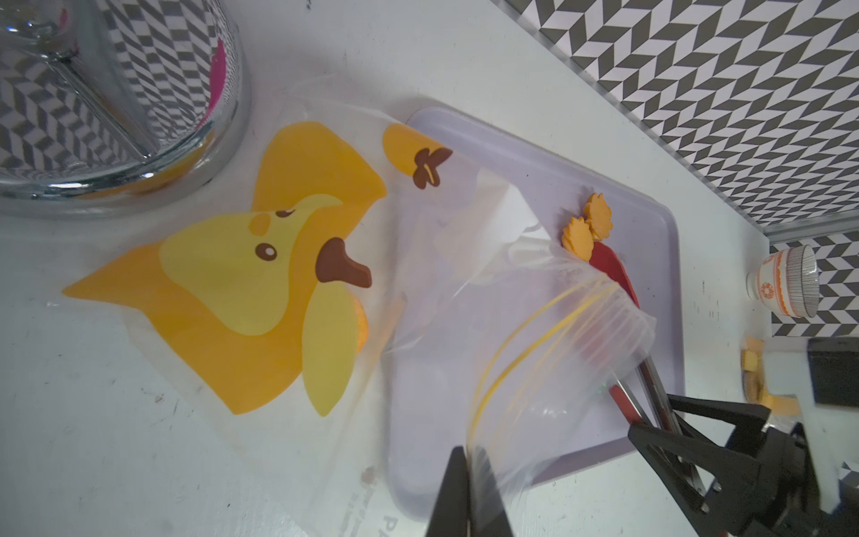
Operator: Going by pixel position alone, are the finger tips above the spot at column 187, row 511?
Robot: yes
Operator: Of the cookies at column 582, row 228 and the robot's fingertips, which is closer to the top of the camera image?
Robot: the cookies at column 582, row 228
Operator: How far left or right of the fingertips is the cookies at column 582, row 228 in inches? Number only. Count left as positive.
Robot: -5.5
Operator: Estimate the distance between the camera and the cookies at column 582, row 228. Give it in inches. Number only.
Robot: 12.2
